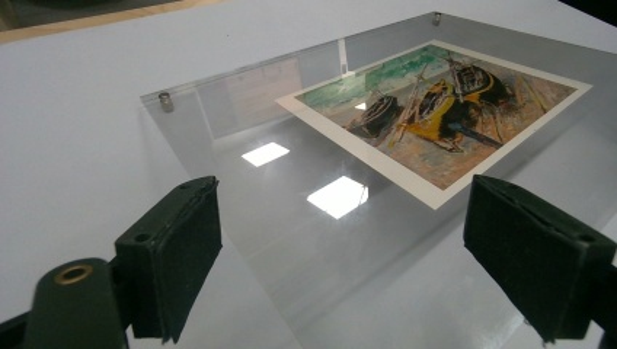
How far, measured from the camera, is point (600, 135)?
26.7 cm

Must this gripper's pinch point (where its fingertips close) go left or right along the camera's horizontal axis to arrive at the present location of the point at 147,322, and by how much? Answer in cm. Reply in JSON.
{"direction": "left", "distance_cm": 4.2}

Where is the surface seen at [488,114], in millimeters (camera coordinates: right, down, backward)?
(112, -38, -196)

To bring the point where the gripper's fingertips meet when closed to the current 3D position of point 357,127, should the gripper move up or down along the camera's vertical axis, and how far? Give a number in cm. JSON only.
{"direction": "up", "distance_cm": 3.6}

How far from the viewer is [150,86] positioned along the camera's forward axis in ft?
0.82

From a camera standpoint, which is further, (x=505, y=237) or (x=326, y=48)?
(x=326, y=48)

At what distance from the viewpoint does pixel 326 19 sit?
33.9 cm

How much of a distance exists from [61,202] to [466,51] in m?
0.32

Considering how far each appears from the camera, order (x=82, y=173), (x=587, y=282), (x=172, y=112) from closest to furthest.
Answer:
(x=587, y=282), (x=82, y=173), (x=172, y=112)

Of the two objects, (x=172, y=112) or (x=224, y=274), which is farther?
(x=172, y=112)

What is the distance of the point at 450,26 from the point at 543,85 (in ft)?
0.55

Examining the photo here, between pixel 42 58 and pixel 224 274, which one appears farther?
pixel 42 58

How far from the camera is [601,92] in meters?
0.31

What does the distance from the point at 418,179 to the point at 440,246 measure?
0.06 meters

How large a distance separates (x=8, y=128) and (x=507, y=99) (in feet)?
1.10

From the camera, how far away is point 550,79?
0.23m

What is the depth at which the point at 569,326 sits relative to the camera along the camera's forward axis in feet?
0.21

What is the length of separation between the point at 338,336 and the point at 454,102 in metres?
0.16

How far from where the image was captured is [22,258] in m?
0.16

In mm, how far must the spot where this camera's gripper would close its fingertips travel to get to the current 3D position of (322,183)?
95

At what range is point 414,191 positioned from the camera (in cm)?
14.8

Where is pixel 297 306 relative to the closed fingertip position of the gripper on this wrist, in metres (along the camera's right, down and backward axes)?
(-0.015, 0.060, -0.048)

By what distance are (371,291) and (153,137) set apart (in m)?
0.17

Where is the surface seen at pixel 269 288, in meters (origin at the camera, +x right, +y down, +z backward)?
(-0.020, 0.060, -0.165)

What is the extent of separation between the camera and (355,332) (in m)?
0.16

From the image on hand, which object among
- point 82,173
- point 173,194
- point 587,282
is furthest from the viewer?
point 82,173

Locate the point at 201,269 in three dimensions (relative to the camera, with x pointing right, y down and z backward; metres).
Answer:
(-0.028, 0.025, -0.081)
